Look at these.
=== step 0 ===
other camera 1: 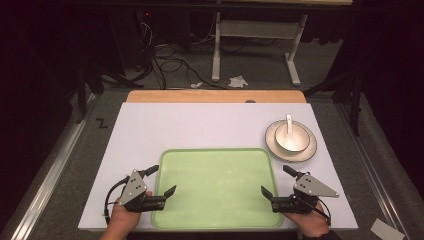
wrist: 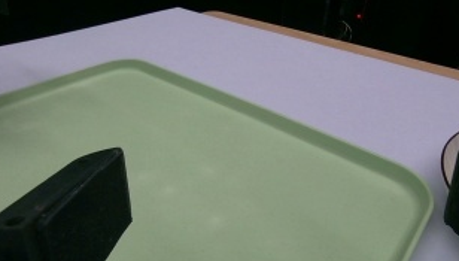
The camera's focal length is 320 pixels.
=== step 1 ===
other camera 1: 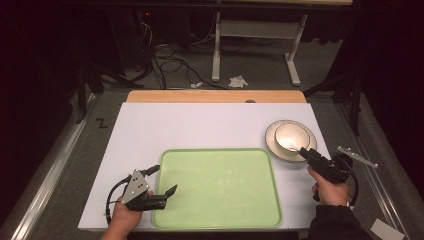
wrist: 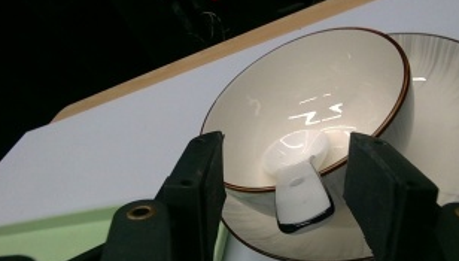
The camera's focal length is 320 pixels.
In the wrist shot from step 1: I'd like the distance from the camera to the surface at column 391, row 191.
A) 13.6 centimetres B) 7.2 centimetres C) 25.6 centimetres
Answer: B
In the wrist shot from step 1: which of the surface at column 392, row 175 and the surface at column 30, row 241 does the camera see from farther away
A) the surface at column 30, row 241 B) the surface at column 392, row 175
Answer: A
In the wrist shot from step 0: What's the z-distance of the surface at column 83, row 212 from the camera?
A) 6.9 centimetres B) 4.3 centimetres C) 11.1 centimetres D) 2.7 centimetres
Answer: A
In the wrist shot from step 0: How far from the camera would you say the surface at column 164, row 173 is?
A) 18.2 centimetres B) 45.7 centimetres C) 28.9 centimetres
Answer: C
